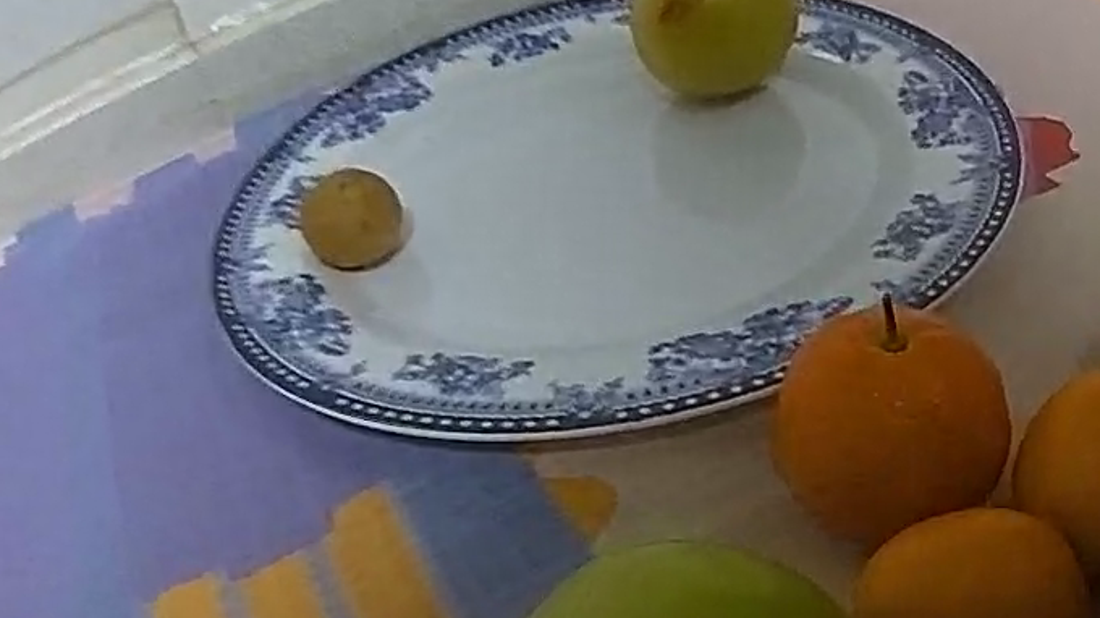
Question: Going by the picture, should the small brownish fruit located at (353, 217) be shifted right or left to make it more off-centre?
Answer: Left

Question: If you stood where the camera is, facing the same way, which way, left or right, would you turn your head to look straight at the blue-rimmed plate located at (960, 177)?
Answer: Right

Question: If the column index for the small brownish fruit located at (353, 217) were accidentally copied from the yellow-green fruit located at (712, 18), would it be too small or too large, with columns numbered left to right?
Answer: Too large

